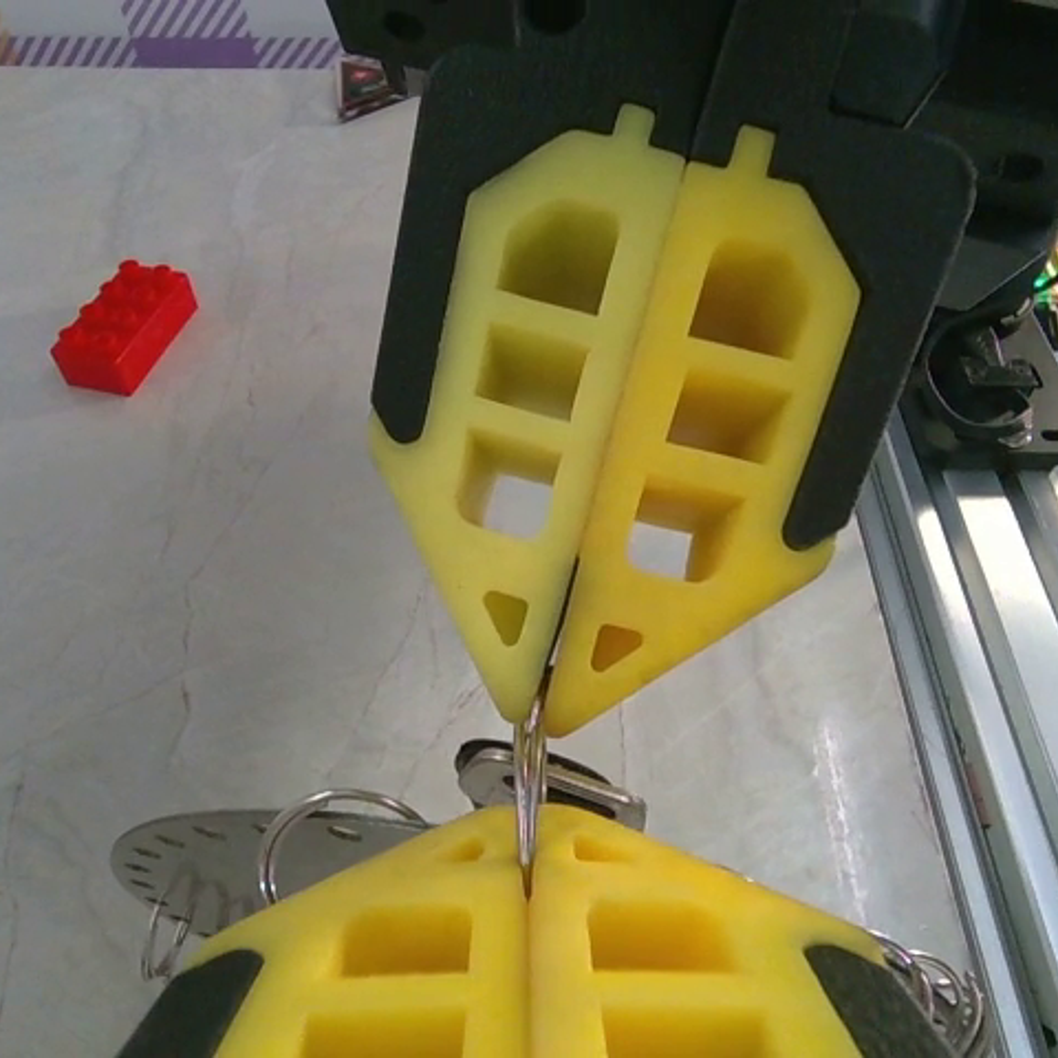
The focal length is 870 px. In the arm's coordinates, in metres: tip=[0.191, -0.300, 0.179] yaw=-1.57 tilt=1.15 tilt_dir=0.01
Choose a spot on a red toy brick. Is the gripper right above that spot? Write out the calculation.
Red toy brick: at (126, 329)
Spot straight below the gripper: below the picture
Error right in the picture ~ -0.171 m
Error up in the picture ~ 0.268 m
Picture right, in the arm's axes = (cos(yaw), sin(yaw)) = (cos(-1.57), sin(-1.57)) = (0.001, -1.000)
Picture up, in the arm's axes = (-sin(yaw), cos(yaw)) = (1.000, 0.001)
Move = error right * picture right + error up * picture up = -0.171 * (0.001, -1.000) + 0.268 * (1.000, 0.001) = (0.268, 0.171) m
Goal = tip + move = (0.191, -0.300) + (0.268, 0.171) = (0.459, -0.129) m
Length of the move = sqrt(0.268**2 + 0.171**2) = 0.318 m
Lined up (within 0.02 m)? 0.318 >= 0.02, so no
